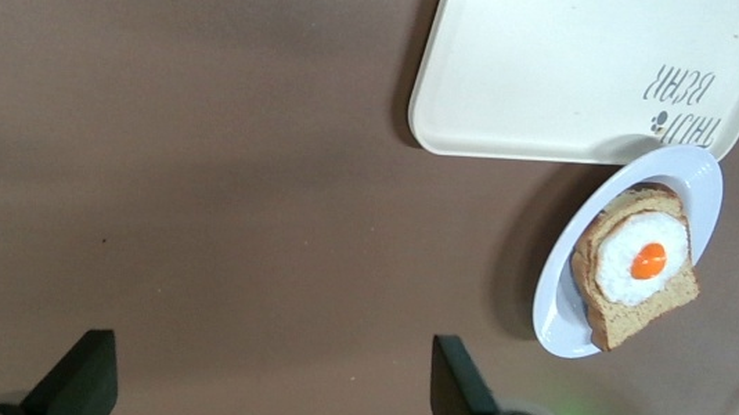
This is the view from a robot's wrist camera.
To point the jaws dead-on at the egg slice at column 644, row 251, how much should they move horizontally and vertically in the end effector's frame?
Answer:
Right: 297 mm and down: 41 mm.
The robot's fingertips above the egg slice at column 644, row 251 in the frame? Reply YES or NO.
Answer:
NO.
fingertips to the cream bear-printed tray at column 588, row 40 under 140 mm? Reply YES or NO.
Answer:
NO.
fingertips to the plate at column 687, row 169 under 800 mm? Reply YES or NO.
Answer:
YES.
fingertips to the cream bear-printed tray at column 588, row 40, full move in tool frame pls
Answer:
Right: 210 mm, up: 129 mm and forward: 229 mm.
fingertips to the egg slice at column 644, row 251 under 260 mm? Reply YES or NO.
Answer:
NO.
